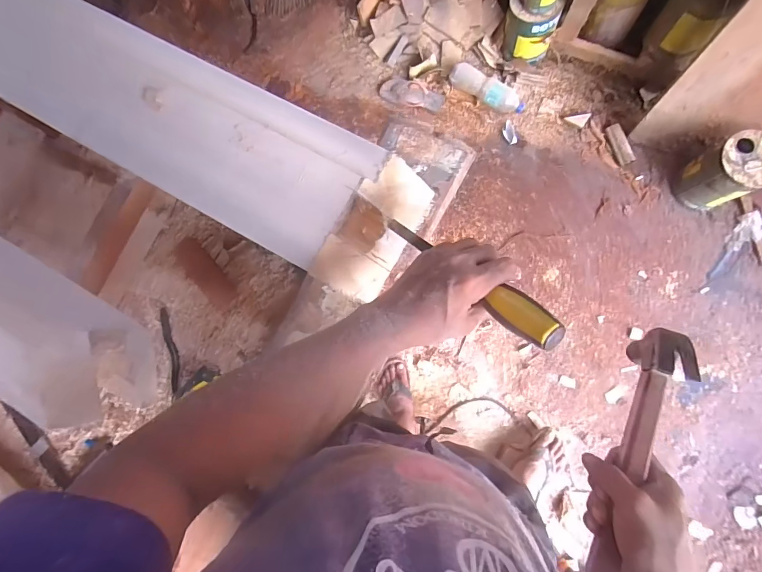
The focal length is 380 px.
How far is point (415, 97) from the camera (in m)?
1.375
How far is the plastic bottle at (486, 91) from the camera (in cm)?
132.8
